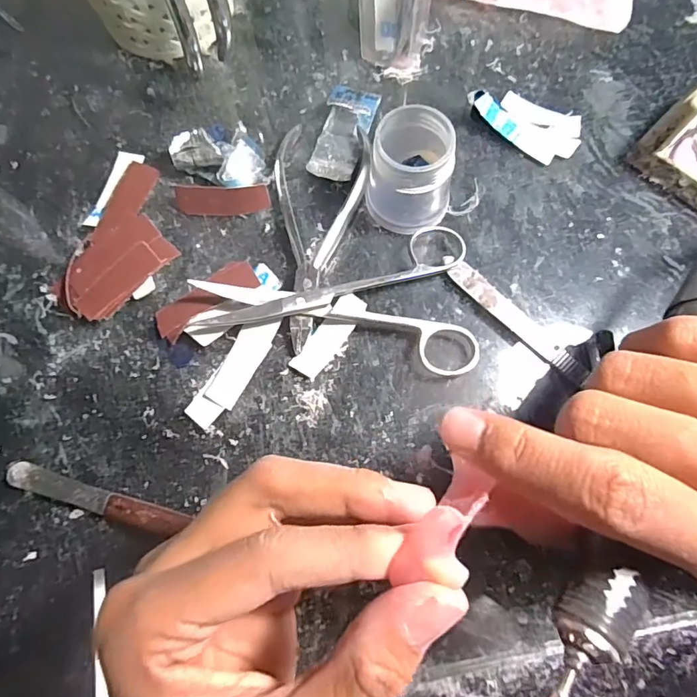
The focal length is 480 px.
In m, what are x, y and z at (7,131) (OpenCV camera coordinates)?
(-0.201, -0.129, 0.280)

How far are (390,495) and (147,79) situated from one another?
0.29 metres

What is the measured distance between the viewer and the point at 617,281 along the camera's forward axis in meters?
0.25

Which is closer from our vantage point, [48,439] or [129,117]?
[48,439]

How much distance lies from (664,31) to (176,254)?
325mm

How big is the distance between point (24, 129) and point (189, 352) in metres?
0.18

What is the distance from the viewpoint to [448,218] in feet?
0.84

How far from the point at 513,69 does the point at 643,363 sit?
0.23m

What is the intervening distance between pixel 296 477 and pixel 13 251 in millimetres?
225

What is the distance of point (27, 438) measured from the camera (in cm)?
23.4

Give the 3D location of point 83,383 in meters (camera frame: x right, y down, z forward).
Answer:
(-0.129, 0.016, 0.240)

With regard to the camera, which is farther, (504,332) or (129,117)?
(129,117)

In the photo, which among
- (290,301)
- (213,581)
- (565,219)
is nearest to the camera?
(213,581)

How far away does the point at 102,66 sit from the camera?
0.951 ft

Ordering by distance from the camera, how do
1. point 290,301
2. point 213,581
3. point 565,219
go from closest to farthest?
point 213,581, point 290,301, point 565,219

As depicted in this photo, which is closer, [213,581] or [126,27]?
[213,581]

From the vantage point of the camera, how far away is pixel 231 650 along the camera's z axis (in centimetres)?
15.4

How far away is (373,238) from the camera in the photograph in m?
0.26

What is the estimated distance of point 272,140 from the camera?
27.1cm

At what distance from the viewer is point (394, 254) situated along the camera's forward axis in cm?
25.5

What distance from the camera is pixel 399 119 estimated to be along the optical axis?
0.735 feet

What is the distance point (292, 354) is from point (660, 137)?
0.720ft

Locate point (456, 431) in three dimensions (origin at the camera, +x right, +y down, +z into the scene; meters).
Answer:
(0.028, 0.021, 0.125)
